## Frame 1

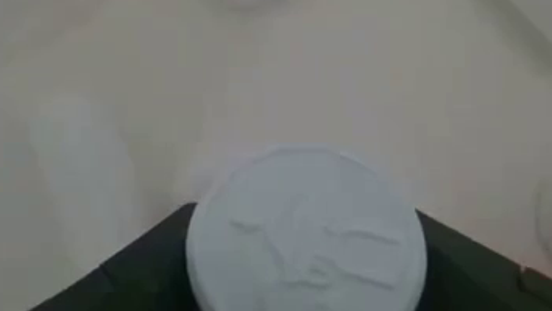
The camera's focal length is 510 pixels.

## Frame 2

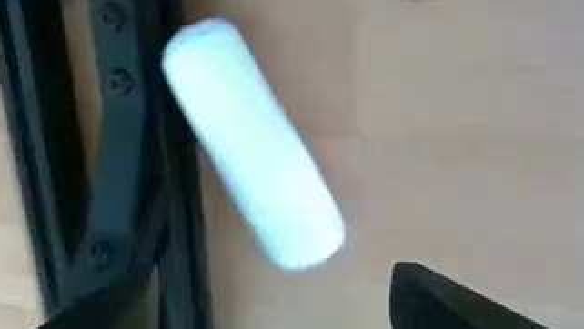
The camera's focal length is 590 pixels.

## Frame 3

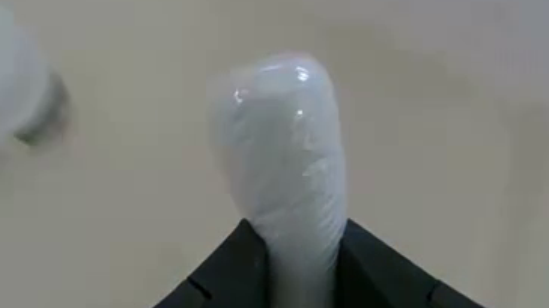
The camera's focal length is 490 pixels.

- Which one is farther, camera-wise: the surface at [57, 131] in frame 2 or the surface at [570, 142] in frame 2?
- the surface at [57, 131] in frame 2
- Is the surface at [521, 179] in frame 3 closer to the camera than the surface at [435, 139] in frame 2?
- no
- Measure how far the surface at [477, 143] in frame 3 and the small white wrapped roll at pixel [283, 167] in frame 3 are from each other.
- 24.8 centimeters
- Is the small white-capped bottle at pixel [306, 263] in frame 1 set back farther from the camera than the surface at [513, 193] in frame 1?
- no
